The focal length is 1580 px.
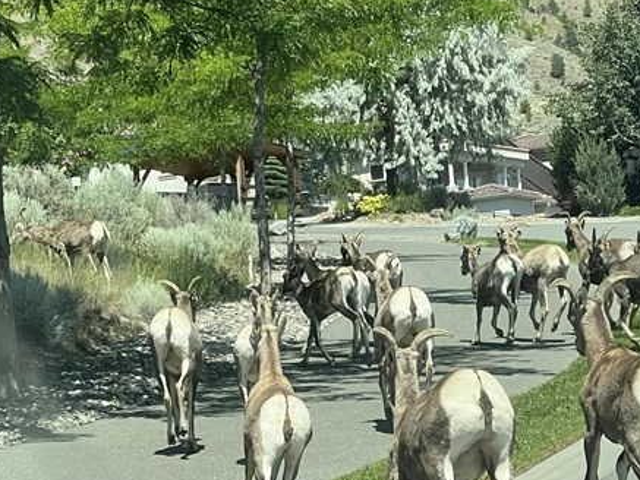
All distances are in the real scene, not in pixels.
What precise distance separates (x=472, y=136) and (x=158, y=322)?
55.3m

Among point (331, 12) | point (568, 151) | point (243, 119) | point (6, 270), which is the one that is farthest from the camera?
point (568, 151)

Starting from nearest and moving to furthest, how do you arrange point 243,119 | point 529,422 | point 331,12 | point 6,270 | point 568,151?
1. point 529,422
2. point 6,270
3. point 331,12
4. point 243,119
5. point 568,151

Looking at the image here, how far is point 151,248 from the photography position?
29.3 m

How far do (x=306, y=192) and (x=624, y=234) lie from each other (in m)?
30.9

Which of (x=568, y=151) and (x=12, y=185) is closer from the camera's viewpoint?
(x=12, y=185)

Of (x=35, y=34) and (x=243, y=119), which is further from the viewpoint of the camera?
(x=243, y=119)

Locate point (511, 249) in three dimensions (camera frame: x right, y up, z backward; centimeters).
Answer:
(262, -13, -2166)

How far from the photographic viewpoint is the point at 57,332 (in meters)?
20.0

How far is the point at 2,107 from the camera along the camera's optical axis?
15400mm

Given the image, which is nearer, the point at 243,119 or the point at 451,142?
the point at 243,119

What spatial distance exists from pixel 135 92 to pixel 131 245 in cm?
705

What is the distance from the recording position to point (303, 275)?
2429cm

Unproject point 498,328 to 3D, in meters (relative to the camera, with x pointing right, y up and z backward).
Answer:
(2.49, -1.23, -22.17)

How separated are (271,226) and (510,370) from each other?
37491mm

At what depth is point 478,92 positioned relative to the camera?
219 feet

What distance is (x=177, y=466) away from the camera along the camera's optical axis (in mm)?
12964

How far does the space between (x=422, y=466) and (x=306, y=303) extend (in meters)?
11.7

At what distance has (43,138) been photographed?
1511 centimetres

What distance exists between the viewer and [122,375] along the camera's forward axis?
18566 mm

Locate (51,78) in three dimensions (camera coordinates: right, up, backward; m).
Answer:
(-3.04, 1.84, -17.85)

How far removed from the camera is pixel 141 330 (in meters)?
22.5

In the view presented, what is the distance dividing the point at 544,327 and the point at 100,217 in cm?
1151
